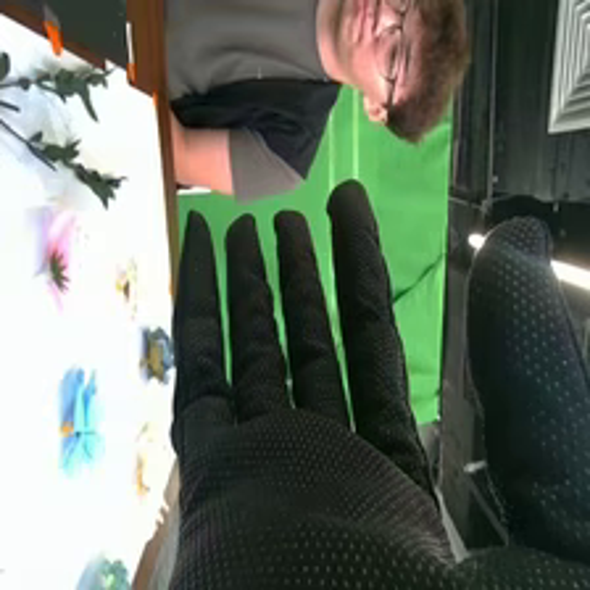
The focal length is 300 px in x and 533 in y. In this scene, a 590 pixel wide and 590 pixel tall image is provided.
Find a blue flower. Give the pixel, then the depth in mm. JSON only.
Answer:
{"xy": [80, 420], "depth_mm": 223}

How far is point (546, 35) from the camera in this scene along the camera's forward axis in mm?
1945

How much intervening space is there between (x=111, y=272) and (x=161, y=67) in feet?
0.785

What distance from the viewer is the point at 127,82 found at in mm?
345

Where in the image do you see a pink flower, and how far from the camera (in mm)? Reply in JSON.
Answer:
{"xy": [59, 251], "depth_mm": 214}

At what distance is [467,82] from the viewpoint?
102.33 inches

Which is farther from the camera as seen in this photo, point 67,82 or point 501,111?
point 501,111

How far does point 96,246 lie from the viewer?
0.895 ft

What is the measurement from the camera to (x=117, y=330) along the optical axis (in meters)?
0.302

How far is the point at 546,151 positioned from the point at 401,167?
125.5cm

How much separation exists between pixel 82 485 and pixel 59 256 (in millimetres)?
108

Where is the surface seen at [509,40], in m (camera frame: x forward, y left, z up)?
(2.196, -1.577, 1.057)

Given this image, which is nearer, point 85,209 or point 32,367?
point 32,367

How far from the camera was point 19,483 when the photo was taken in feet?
0.611

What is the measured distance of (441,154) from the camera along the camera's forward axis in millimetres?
1471

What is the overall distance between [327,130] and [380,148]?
0.270 meters

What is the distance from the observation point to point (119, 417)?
29.8 cm

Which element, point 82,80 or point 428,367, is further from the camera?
point 428,367

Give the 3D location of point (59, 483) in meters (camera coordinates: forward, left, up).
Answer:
(0.218, 0.176, -0.079)
